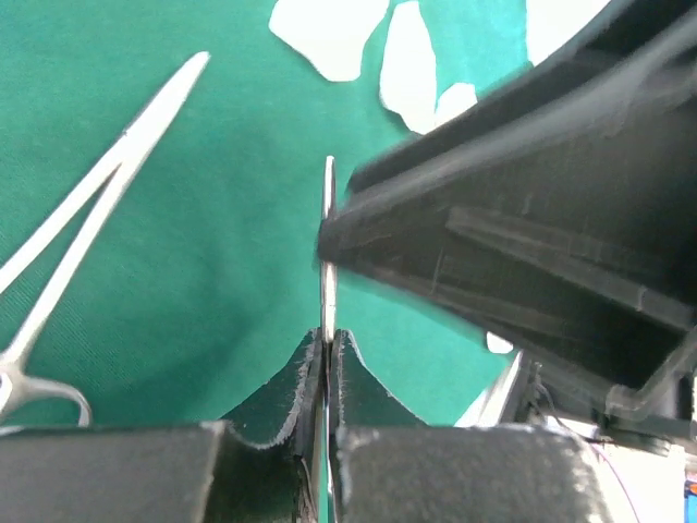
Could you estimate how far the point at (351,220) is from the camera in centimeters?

The camera is 10.5 centimeters from the point at (351,220).

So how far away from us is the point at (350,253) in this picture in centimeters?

10.8 centimeters, roughly.

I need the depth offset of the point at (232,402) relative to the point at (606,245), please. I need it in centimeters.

Roughly 7.6 centimeters farther from the camera.

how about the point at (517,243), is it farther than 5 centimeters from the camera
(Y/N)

Y

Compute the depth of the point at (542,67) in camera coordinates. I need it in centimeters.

The point at (542,67) sits about 11.8 centimeters away.

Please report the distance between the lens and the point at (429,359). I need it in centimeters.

Somewhere near 29.0 centimeters.

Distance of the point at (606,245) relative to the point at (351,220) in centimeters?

The distance is about 5.7 centimeters.

